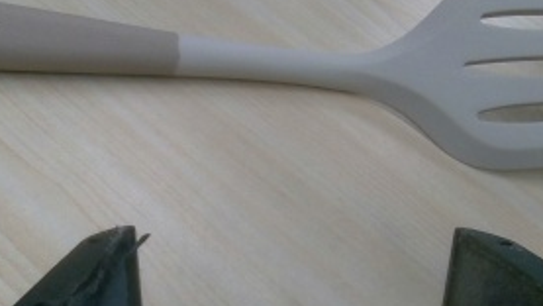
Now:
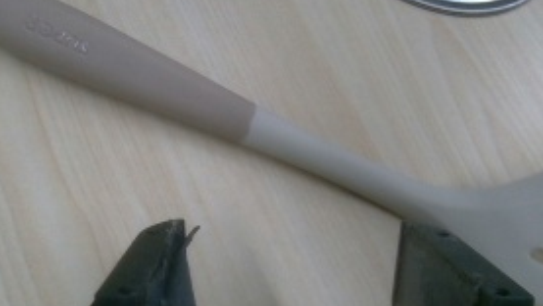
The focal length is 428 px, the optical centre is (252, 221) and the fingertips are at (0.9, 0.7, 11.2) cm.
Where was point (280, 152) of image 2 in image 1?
[215, 68]
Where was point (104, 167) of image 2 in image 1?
[54, 133]
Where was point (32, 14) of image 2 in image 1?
out of view
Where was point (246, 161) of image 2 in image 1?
[187, 90]
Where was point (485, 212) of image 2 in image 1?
[404, 55]
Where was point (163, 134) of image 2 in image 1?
[101, 91]
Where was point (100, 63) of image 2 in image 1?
[15, 39]
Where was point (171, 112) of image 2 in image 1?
[101, 65]
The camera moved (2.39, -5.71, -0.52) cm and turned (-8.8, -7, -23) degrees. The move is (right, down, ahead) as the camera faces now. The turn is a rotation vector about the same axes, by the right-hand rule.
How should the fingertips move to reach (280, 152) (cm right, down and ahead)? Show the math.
Same point in image 1: (215, 68)
Lens distortion: small
Without the rotation = (215, 68) rotated by (8.8, 7, 23) degrees = (347, -2)
Parallax in y = -2 - 152 = -154 px
Pixels from centre = -2 - 221 = -223 px
Depth = (focal length * move down - pixels from centre * move ahead) / parallax = (428 * (-5.71) - (-223) * (-0.52)) / (-154) = (-2443.88 - 115.96) / (-154) = -2559.84 / (-154) = 16.6 cm
Right of the camera = (x - centre x) * depth / focal length = (280 - 252) * 16.6 / 428 = 1.1 cm
Down from the camera = (y - centre y) * depth / focal length = (152 - 221) * 16.6 / 428 = -2.7 cm
From the fingertips = (right, down, depth) - fingertips = (1.1, -2.7, 16.6) - (0.9, 0.7, 11.2) = (0.2, -3.4, 5.4) cm
Between the fingers? no
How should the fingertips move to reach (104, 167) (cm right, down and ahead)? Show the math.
Same point in image 1: (54, 133)
Lens distortion: small
Without the rotation = (54, 133) rotated by (8.8, 7, 23) degrees = (167, 6)
Parallax in y = 6 - 167 = -161 px
Pixels from centre = 6 - 221 = -215 px
Depth = (focal length * move down - pixels from centre * move ahead) / parallax = (428 * (-5.71) - (-215) * (-0.52)) / (-161) = (-2443.88 - 111.8) / (-161) = -2555.68 / (-161) = 15.9 cm
Right of the camera = (x - centre x) * depth / focal length = (104 - 252) * 15.9 / 428 = -5.5 cm
Down from the camera = (y - centre y) * depth / focal length = (167 - 221) * 15.9 / 428 = -2.0 cm
From the fingertips = (right, down, depth) - fingertips = (-5.5, -2.0, 15.9) - (0.9, 0.7, 11.2) = (-6.4, -2.7, 4.7) cm
Between the fingers? no
